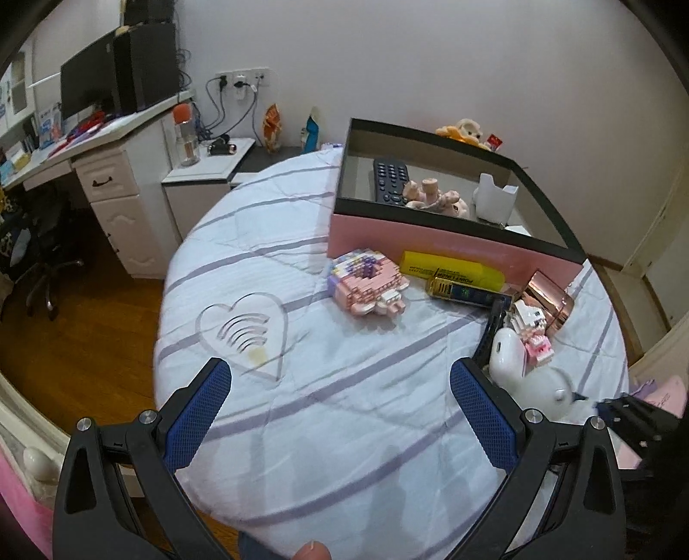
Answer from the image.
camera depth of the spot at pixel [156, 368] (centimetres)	15.5
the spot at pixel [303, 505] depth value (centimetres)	10.6
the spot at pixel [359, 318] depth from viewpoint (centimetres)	19.0
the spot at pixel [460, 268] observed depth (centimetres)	21.0
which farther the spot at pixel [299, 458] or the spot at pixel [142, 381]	spot at pixel [142, 381]
